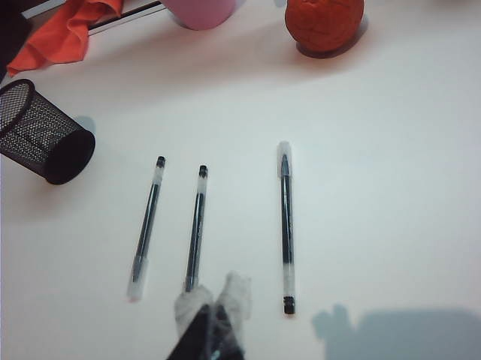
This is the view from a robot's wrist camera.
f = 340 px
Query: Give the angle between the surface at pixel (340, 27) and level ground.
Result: 90 deg
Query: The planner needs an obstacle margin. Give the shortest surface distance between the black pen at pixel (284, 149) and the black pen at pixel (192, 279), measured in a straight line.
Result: 75 mm
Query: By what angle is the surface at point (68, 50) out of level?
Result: 5 deg
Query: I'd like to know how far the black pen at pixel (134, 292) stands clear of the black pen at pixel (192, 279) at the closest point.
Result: 46 mm
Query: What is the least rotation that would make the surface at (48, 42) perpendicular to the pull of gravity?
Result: 75 deg
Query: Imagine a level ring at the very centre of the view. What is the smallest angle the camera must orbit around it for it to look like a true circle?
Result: 37 deg
